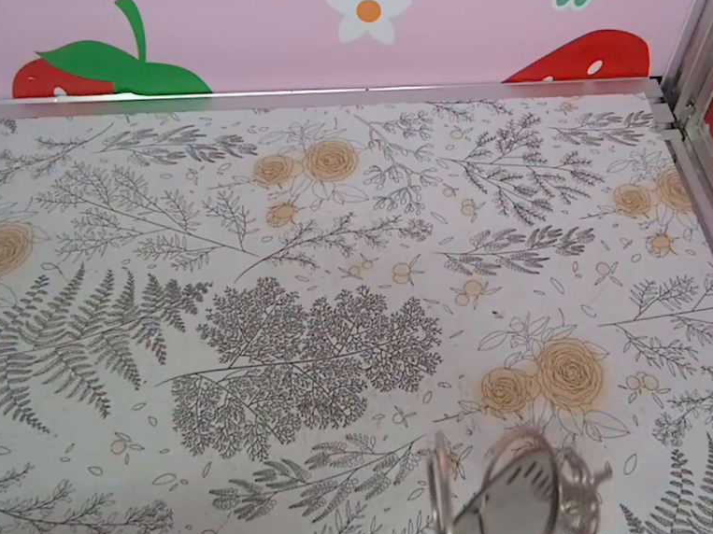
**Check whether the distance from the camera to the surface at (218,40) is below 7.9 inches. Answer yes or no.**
no

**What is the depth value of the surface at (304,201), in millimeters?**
448 millimeters

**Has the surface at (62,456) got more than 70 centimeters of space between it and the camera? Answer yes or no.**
no

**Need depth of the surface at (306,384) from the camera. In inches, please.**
14.8 inches

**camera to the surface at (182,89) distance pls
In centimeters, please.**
53.4 centimeters

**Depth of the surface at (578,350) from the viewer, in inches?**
14.6 inches

